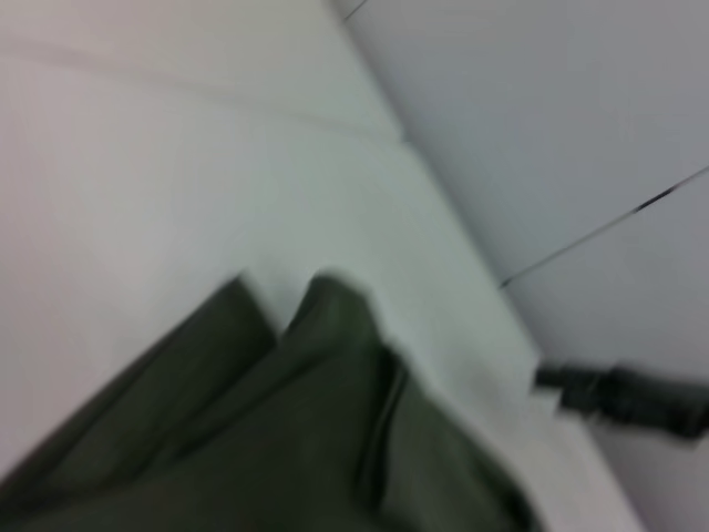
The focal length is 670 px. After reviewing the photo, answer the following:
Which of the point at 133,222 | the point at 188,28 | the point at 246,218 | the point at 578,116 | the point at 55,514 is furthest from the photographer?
the point at 578,116

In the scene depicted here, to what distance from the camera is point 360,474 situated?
35.4 centimetres

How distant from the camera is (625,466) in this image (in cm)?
73.6

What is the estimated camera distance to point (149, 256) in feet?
1.12

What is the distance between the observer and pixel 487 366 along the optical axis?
1.982ft

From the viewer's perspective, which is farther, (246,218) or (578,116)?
(578,116)

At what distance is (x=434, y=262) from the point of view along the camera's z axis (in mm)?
642

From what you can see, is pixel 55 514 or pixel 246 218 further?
pixel 246 218

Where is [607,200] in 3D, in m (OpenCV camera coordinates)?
(0.273, -0.073, 0.713)

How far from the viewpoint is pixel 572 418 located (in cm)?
70.2

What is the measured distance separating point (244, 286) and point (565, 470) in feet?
1.25

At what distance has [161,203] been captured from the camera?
14.63 inches

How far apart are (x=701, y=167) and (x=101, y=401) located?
61.8cm

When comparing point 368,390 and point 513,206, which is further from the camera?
point 513,206

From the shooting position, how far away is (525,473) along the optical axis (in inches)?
21.40

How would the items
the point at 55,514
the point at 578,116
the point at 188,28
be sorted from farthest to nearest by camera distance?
the point at 578,116 > the point at 188,28 > the point at 55,514

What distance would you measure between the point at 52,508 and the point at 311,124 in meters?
0.42

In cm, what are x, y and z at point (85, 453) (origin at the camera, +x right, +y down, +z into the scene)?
(-9.7, 6.8, 25.3)

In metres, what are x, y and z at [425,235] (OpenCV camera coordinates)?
(0.078, -0.034, 0.660)

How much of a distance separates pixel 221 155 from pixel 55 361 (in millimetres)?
214

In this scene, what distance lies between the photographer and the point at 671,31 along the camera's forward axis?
66.7cm

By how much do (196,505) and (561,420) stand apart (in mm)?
487

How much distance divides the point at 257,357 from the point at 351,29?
576 mm
